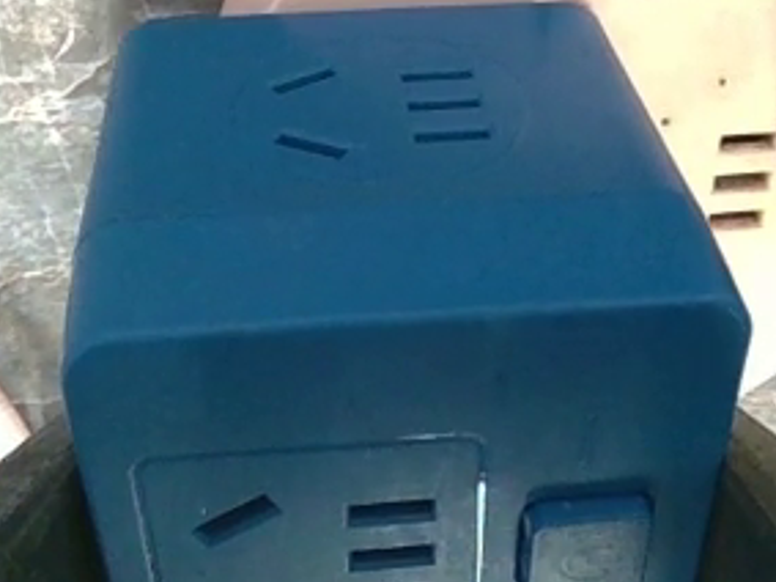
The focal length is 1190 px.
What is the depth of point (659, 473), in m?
0.109
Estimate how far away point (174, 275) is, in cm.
10.0
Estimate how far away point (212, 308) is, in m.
0.097
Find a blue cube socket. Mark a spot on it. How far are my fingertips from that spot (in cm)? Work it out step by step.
Where the fingertips would meet: at (405, 402), depth ~ 14.9 cm
Blue cube socket: at (407, 330), depth ~ 9.7 cm
Forward = object depth - fingertip depth = 9.7 - 14.9 = -5.2 cm
Right of the fingertips ~ 0.1 cm
Down from the fingertips ~ -1.2 cm
Distance = sqrt(forward**2 + right**2 + down**2) = sqrt((-5.2)**2 + 0.1**2 + (-1.2)**2) = 5.3 cm
